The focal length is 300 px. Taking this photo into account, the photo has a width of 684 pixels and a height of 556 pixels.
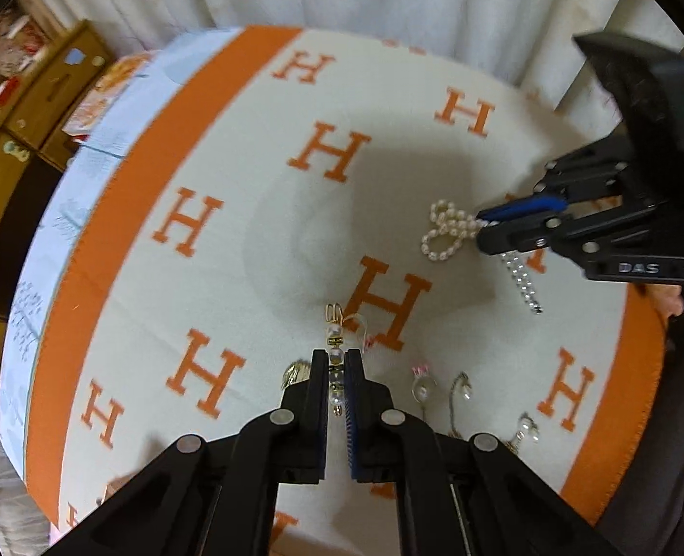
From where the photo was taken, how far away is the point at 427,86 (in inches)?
8.24

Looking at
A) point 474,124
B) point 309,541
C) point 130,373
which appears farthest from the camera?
point 474,124

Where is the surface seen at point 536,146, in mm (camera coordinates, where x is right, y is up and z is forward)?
(164, 110, 193)

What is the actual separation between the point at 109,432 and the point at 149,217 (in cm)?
17.5

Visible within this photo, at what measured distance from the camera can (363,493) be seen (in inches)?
5.70

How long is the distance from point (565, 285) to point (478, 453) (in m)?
0.165

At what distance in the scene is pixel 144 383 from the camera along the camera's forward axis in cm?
16.5

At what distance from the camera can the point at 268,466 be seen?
6.0 cm

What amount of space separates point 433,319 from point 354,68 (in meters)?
0.218

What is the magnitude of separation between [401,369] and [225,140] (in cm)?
20.8

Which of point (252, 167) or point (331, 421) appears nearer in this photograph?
point (331, 421)

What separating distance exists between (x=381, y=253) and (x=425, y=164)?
7.3cm

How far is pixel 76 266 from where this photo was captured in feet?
0.622

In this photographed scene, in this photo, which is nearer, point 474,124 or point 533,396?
point 533,396

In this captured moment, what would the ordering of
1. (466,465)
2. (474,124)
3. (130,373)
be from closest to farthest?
1. (466,465)
2. (130,373)
3. (474,124)

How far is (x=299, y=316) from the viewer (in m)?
0.171

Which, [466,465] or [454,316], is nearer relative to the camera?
[466,465]

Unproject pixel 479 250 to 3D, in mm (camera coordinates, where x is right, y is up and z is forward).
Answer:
(87, 18, 174)

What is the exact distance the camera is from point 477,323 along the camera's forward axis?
0.543 feet

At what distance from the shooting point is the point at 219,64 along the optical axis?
0.232 metres

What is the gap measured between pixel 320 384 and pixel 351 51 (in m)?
0.282

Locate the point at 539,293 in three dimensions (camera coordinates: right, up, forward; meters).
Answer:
(0.131, -0.009, 0.167)

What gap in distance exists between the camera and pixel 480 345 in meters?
0.162
